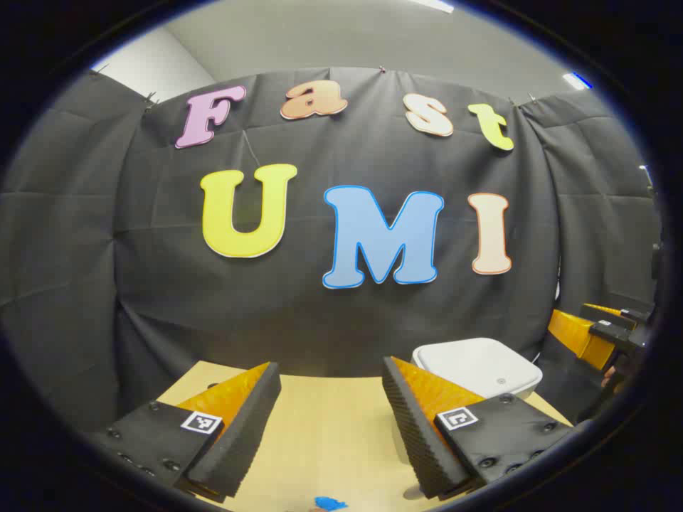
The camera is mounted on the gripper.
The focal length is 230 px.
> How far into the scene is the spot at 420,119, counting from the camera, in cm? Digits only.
62.5
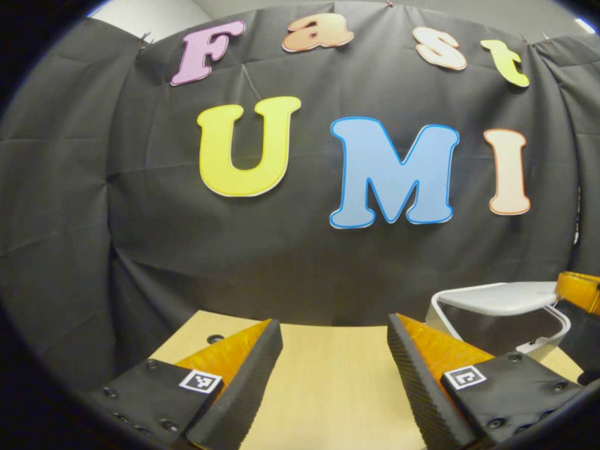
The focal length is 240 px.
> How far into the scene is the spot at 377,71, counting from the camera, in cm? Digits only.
50.7
